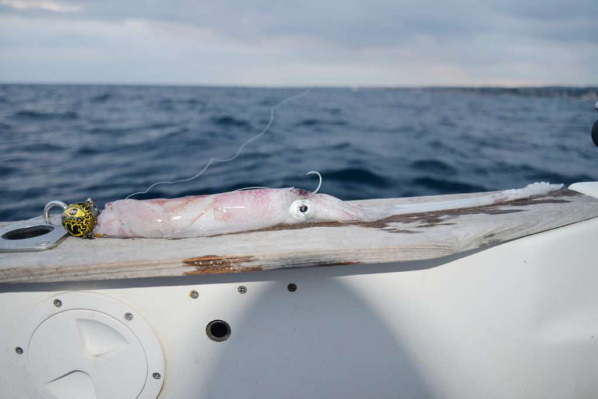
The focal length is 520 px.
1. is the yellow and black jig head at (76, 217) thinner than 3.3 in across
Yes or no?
Yes.
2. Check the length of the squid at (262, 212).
Estimated 20.8 in.
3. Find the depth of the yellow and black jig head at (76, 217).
It's roughly 22.3 in from the lens.
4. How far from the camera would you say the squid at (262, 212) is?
Roughly 23.2 in.
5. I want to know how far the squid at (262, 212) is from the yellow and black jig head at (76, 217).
My estimate is 8.0 in.
